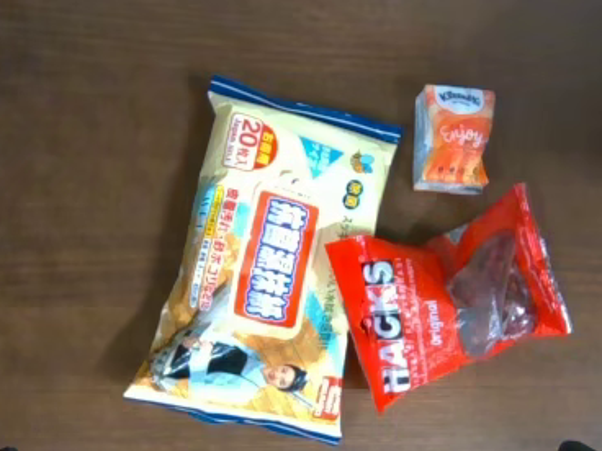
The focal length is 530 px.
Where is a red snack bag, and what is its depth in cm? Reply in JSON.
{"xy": [447, 301], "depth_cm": 34.3}
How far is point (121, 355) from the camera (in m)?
0.35
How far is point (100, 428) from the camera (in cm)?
34.1
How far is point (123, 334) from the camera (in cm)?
35.2
